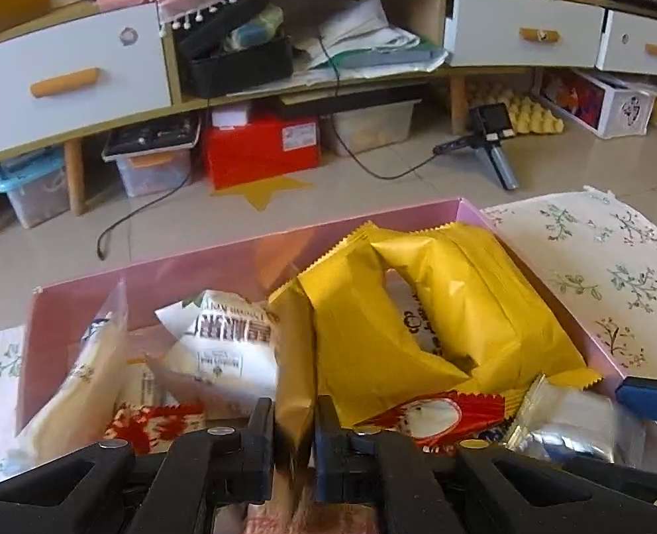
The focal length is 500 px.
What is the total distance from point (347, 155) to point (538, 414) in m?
0.926

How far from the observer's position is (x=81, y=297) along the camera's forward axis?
23.3cm

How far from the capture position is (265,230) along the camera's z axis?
0.866 meters

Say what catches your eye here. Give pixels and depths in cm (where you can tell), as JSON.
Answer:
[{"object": "red foil packet", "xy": [436, 416], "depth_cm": 15.1}, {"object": "pale clear-wrapped snack", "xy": [85, 383]}, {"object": "white printed packet", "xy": [224, 343], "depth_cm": 19.9}, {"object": "pink box", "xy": [483, 224]}, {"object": "narrow gold packet", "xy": [295, 363], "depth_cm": 14.0}]

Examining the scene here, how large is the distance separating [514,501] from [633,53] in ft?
4.595

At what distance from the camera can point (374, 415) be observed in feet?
0.556

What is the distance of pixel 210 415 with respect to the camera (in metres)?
0.180

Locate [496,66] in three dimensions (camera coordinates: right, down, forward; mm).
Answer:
(369, -438, 975)

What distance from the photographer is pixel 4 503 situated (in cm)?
5.9

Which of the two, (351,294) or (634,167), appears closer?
(351,294)

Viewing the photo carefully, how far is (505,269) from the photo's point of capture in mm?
212

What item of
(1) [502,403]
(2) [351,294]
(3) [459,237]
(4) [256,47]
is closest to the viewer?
(1) [502,403]

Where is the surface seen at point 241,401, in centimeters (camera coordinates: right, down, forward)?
(-3.4, 5.3, 18.8)

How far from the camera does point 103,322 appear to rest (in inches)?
7.54

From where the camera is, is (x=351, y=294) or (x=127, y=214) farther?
(x=127, y=214)

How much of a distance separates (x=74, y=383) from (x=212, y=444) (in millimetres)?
96

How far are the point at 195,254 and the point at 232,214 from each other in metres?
0.671

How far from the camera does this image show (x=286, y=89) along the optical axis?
2.852ft
